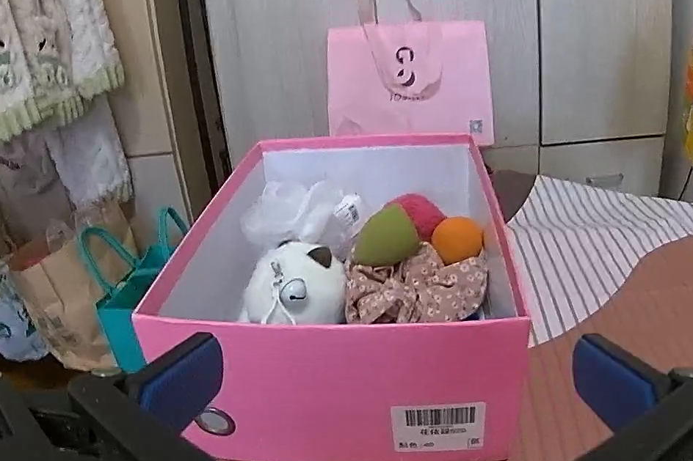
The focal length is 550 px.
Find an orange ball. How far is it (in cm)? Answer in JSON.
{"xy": [458, 235], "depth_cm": 41.3}
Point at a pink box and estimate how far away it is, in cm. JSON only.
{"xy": [313, 382], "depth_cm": 26.3}
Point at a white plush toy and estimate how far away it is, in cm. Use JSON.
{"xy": [299, 283], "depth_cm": 36.0}
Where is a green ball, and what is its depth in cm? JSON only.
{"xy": [385, 235], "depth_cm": 40.8}
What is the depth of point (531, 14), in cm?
109.7
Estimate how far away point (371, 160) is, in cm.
50.9
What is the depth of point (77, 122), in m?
1.112
